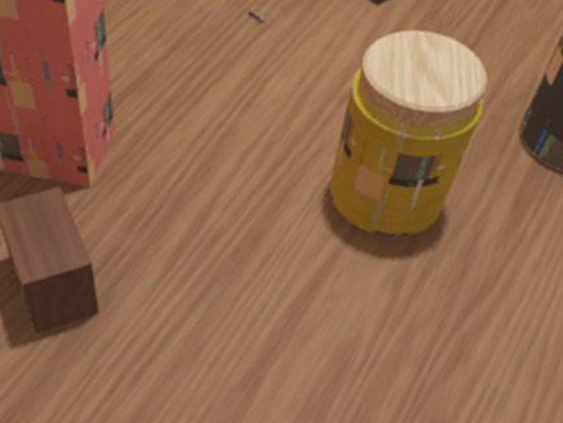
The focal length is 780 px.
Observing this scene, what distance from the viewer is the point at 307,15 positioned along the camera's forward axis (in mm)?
682

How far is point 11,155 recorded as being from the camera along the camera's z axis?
51.7 centimetres

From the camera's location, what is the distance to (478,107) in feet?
1.555

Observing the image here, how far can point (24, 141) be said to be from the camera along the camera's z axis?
0.505 meters

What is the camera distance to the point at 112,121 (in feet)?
1.829

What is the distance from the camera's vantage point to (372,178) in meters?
0.488

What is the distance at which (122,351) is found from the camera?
0.448m

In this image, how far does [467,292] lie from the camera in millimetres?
505
